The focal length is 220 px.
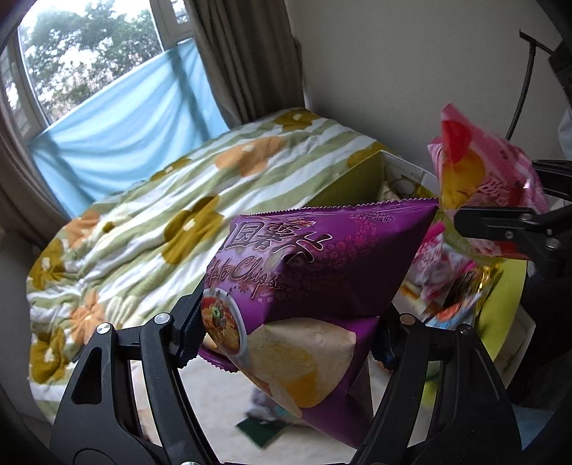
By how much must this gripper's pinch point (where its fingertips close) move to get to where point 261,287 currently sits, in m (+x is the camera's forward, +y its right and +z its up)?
(-0.062, -0.008, 0.013)

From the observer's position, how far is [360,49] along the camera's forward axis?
2.345 feet

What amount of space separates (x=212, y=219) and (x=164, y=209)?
25.6 centimetres

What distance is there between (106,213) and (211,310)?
1.188 meters

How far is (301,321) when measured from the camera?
0.068m

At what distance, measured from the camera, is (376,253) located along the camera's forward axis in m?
0.072

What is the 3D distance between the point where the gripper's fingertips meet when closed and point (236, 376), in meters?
0.260

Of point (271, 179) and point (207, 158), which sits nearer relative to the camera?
point (271, 179)

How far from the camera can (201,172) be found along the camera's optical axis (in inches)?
34.26

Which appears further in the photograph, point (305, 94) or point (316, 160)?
point (305, 94)

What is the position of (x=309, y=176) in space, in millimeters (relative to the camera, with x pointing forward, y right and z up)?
(792, 85, 157)

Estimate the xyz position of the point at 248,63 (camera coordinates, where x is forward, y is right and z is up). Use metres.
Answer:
(1.013, -0.213, 0.888)

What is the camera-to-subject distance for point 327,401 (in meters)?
0.060

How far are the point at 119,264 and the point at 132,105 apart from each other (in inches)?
35.64

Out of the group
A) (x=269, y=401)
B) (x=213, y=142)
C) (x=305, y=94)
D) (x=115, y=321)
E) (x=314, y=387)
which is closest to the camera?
(x=314, y=387)

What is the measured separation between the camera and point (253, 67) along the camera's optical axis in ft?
3.436

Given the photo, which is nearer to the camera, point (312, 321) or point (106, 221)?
point (312, 321)

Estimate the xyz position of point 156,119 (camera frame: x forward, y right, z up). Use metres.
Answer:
(1.056, -0.784, 0.605)

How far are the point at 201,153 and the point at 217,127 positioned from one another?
1.327 feet

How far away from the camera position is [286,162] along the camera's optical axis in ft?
2.843

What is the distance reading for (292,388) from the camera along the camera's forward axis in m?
0.063

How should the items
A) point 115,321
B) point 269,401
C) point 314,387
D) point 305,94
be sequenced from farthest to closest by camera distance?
point 305,94 > point 115,321 > point 269,401 > point 314,387

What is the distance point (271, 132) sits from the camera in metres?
1.030

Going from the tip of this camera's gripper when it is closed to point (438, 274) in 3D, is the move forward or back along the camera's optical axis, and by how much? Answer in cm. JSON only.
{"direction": "forward", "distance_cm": 8.4}

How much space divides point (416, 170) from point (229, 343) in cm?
33.6

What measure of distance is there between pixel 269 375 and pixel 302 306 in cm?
3.1

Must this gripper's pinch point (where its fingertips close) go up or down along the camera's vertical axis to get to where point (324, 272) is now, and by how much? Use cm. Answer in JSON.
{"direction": "up", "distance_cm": 1.8}
